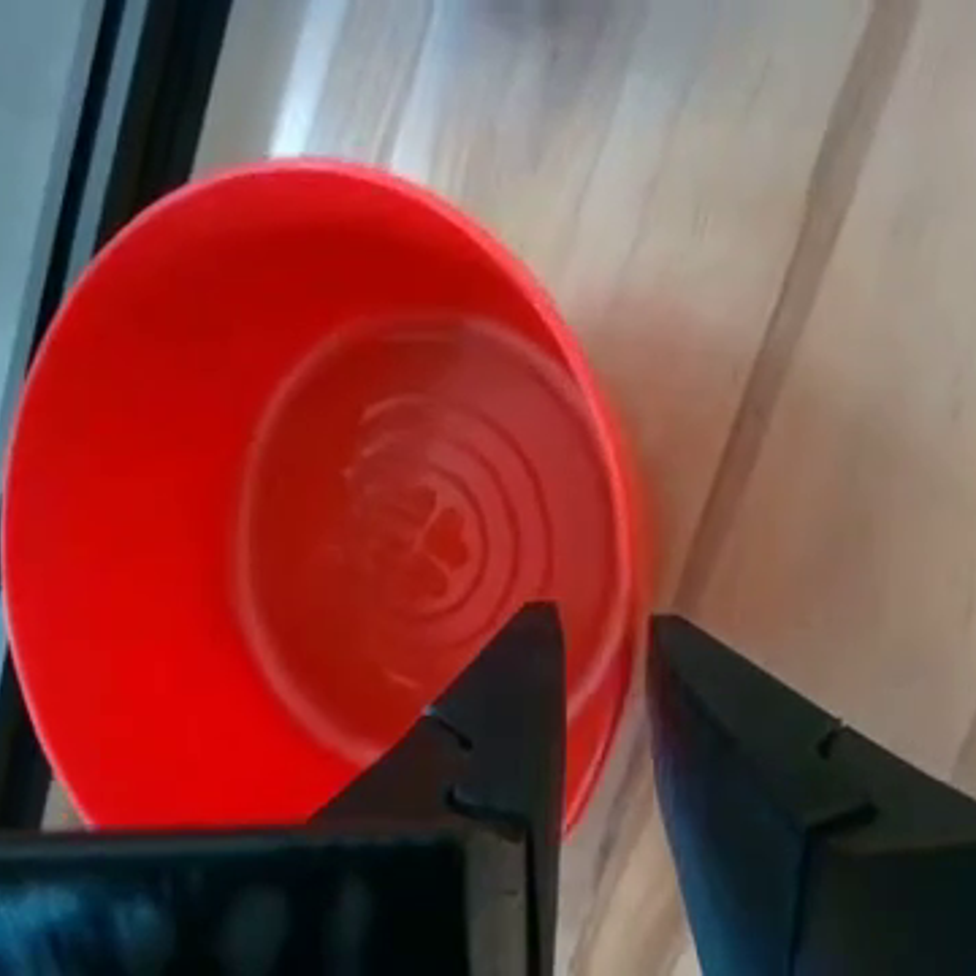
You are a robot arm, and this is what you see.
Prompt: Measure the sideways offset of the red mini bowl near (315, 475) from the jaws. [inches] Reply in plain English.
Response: Approximately 2.1 inches to the left.

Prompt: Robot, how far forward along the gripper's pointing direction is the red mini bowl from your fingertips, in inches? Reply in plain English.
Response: That'd be 2.8 inches.

